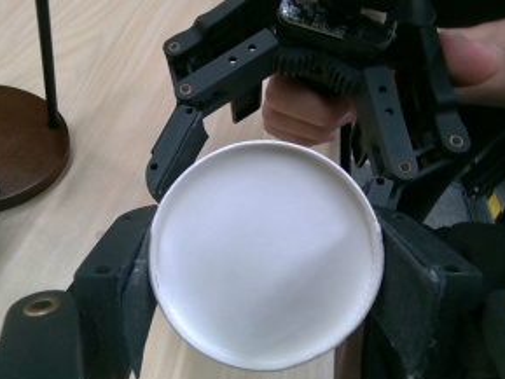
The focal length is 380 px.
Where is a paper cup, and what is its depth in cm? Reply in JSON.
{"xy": [266, 243], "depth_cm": 8.6}
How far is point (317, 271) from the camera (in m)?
0.085
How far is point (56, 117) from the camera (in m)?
0.249
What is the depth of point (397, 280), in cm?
8.0
